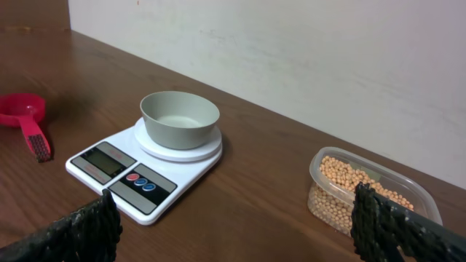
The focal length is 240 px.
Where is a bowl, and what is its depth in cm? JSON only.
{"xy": [180, 115], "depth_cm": 41.5}
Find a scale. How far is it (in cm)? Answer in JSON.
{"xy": [148, 172], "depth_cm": 32.1}
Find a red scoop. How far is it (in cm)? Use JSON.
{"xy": [22, 105], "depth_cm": 38.6}
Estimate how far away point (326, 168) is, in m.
0.339
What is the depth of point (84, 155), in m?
0.328
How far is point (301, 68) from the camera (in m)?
0.586
